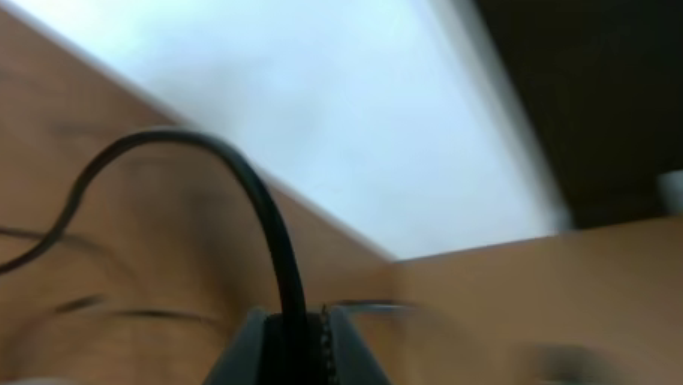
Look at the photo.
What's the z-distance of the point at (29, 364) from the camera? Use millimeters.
The depth is 406 millimetres.
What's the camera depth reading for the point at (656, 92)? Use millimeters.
That's 1177 millimetres.
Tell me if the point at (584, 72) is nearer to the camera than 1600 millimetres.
Yes.
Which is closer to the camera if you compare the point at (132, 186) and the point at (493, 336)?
The point at (132, 186).
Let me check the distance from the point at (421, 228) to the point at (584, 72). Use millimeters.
The distance is about 559 millimetres.
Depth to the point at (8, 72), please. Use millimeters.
That's 432 millimetres.
